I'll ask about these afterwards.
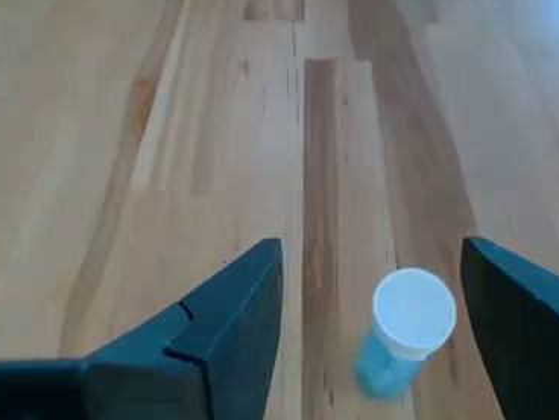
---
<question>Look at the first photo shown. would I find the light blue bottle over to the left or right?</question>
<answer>right</answer>
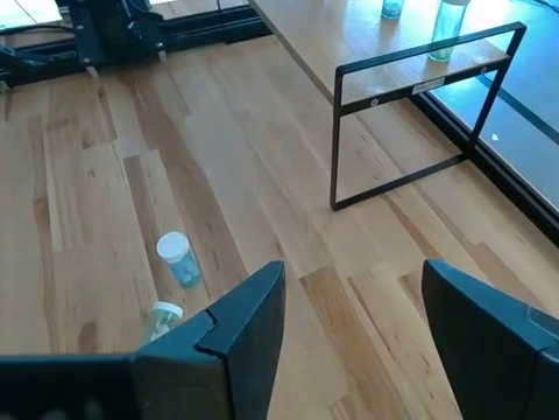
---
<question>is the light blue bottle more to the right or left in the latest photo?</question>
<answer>left</answer>
